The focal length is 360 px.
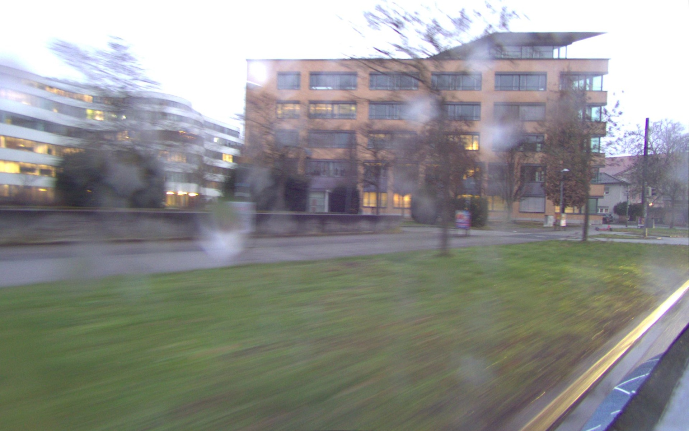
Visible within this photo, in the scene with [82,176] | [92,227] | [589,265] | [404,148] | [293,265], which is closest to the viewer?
[293,265]

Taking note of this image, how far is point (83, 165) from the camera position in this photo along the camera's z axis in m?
13.4

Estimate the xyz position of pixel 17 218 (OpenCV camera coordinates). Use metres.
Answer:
(-7.92, 0.18, 8.75)

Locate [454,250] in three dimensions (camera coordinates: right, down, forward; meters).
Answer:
(3.31, 1.10, 10.32)

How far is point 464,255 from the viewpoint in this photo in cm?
976

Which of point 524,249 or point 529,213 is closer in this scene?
point 524,249

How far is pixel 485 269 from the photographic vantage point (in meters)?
7.87

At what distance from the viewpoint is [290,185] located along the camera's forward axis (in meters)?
22.1

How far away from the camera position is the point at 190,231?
11.4 m

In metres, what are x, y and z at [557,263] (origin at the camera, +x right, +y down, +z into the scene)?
(5.67, 1.31, 9.26)

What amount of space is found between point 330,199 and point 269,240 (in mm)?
11426

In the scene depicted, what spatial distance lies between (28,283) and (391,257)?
6.74 m

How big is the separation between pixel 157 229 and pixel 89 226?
1.68 meters

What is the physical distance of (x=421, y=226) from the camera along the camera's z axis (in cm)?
2198

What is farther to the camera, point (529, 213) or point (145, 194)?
point (529, 213)

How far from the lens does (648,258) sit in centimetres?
1011

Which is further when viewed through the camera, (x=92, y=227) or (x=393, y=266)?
(x=92, y=227)

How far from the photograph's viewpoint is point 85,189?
1506 cm

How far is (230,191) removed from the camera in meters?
18.1

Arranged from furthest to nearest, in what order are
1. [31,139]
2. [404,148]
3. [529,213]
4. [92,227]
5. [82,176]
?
[31,139] > [529,213] > [404,148] > [82,176] > [92,227]

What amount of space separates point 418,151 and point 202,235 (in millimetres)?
16263

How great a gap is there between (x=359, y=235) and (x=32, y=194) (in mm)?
12025

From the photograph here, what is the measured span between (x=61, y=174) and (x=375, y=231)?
13632 millimetres
